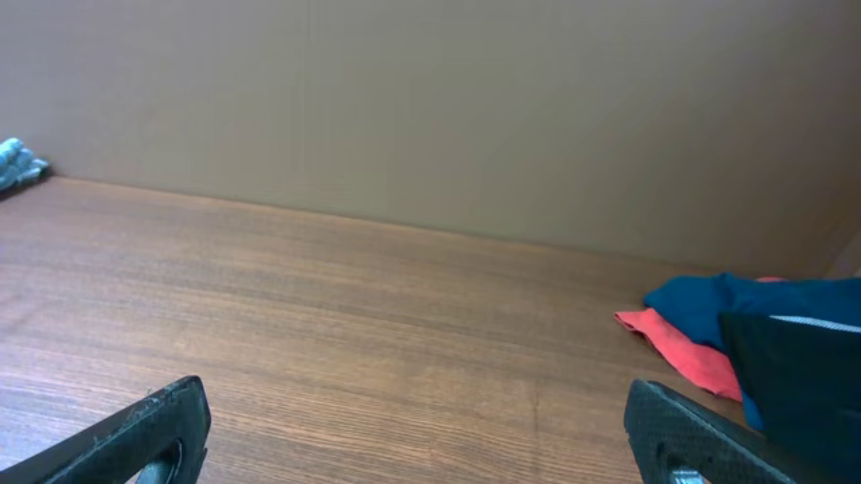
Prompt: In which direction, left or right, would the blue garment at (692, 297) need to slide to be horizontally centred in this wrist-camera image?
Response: left

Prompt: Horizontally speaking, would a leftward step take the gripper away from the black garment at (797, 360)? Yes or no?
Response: yes

